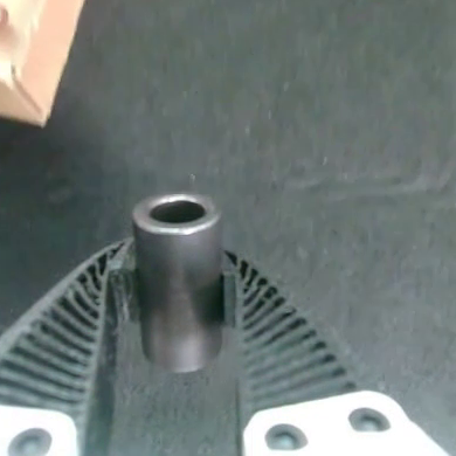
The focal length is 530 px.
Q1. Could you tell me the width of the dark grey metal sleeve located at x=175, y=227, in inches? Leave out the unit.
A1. 0.7

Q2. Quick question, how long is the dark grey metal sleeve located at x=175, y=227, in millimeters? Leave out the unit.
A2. 41

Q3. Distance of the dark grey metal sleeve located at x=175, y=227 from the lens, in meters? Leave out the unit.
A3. 0.106

